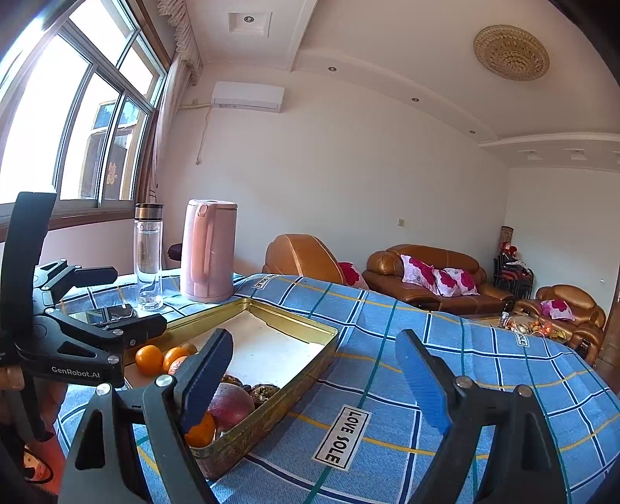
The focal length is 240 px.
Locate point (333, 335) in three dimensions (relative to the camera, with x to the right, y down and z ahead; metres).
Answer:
(0.032, 0.108, 0.365)

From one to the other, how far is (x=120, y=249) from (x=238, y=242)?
1.32 metres

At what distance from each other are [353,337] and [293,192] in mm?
2334

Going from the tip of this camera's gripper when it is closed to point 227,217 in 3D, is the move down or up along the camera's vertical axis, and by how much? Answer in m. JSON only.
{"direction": "up", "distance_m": 0.145}

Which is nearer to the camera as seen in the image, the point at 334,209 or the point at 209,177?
the point at 209,177

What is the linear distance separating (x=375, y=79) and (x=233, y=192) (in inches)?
86.51

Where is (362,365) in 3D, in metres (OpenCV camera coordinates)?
(0.077, 0.153, 0.343)

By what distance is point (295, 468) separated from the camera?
0.16 metres

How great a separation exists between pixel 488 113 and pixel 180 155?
3955mm

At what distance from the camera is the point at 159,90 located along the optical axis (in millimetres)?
1500

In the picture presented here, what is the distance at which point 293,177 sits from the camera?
248.6 cm

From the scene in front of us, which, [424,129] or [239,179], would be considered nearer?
[239,179]

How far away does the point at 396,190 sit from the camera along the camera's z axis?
109.49 inches

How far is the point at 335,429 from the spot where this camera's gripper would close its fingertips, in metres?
0.17

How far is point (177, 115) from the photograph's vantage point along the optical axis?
6.458 ft

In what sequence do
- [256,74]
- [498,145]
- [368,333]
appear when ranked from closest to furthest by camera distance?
[368,333] → [256,74] → [498,145]

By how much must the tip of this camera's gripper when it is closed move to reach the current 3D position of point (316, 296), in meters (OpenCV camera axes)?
(0.006, 0.028, 0.388)

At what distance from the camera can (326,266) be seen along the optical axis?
143.2 centimetres

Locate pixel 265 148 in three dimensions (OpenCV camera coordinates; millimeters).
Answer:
(-520, -1294, 2334)

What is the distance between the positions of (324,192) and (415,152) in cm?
144.6

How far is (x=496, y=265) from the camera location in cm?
309.5

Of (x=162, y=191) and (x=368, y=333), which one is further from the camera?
(x=162, y=191)

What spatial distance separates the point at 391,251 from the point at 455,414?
2.87 m

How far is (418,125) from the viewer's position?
103.89 inches

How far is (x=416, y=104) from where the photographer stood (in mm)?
2457

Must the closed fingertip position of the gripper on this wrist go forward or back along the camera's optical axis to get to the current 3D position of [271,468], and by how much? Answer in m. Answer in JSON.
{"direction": "forward", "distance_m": 0.025}

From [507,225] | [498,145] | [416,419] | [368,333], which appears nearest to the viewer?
[416,419]
